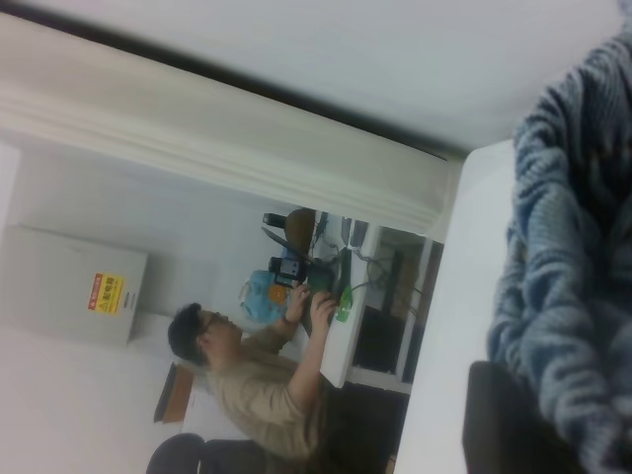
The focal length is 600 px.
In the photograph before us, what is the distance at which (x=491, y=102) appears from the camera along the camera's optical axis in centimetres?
79.2

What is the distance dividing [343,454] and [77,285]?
158.4cm

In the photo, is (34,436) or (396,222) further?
(34,436)

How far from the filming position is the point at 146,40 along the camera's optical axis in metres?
0.88

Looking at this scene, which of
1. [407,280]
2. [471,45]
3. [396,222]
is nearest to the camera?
[471,45]

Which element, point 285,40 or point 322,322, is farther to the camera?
point 322,322

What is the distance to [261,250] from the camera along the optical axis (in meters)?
3.05

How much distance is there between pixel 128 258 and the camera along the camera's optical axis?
2.93 m

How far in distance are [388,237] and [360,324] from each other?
25.7 centimetres

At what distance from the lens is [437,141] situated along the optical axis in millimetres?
1021

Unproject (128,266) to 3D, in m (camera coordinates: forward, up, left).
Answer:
(2.927, -0.116, 0.880)

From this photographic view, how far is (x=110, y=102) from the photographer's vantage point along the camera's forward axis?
842mm

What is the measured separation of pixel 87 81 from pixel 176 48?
0.446 ft

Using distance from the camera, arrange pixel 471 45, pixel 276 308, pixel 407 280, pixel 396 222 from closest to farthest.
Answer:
1. pixel 471 45
2. pixel 396 222
3. pixel 407 280
4. pixel 276 308

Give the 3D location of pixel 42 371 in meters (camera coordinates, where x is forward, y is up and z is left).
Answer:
(2.793, -0.598, 1.231)

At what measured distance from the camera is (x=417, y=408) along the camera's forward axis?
0.85 m

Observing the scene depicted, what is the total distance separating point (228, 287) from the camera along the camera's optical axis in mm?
3007

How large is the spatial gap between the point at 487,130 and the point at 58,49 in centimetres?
62.1

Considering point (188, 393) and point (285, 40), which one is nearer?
point (285, 40)

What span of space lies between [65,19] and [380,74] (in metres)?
0.46

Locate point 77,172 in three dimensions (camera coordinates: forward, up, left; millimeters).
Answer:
(2927, 339, 1125)

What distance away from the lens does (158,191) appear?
2991 mm

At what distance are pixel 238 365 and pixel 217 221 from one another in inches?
42.76
